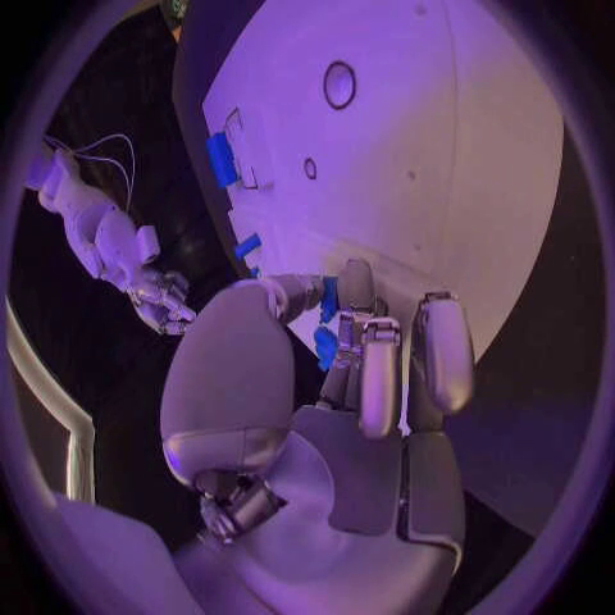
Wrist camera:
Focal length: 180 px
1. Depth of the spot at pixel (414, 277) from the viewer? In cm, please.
Maybe 9.8 centimeters.
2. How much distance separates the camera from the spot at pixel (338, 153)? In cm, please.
About 9.2 centimeters.
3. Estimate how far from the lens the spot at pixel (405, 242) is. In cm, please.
I'd say 9.0 centimeters.
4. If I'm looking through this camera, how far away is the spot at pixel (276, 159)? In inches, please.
It's about 5.6 inches away.
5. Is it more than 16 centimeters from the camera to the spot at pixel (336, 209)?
no
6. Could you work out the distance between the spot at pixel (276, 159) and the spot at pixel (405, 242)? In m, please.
Around 0.130 meters, point to point.
